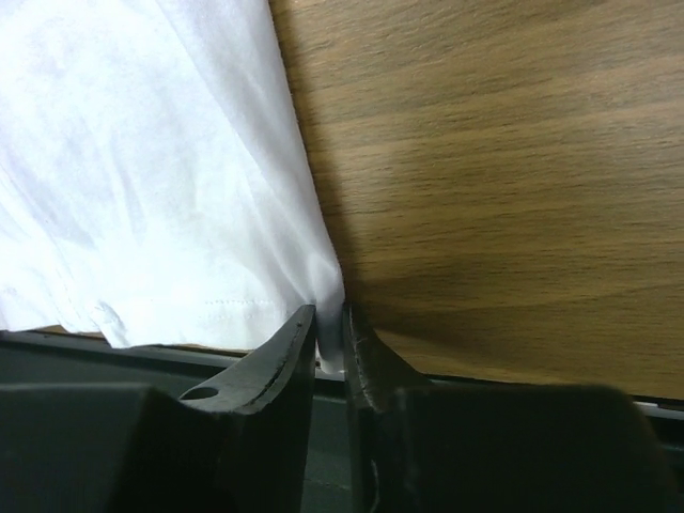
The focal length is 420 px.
Between the spot at pixel (58,329) and the spot at pixel (94,319), which is further from where the shot was taken? Format: JSON Answer: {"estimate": "spot at pixel (58,329)"}
Would the spot at pixel (615,235) be farther from the viewpoint than the spot at pixel (88,176)? Format: JSON Answer: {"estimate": false}
distance from camera to the spot at pixel (107,134) in centimetres? Roughly is fine. Format: JSON Answer: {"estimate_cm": 15}
Report the depth value at the spot at pixel (76,188). Use centimetres. Roughly is fine. Format: JSON Answer: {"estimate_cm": 17}
How distant is the spot at pixel (144,373) from the spot at pixel (58,329) in centimetres? Roughly is fine. Format: JSON Answer: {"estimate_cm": 6}
What distance separates the spot at pixel (144,373) from the camera in centimetres? Roughly is fine. Format: JSON Answer: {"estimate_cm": 23}
Can you estimate how far the spot at pixel (94,319) is from the spot at pixel (76,188) in centimetres? Roughly is fine. Format: JSON Answer: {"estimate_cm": 6}
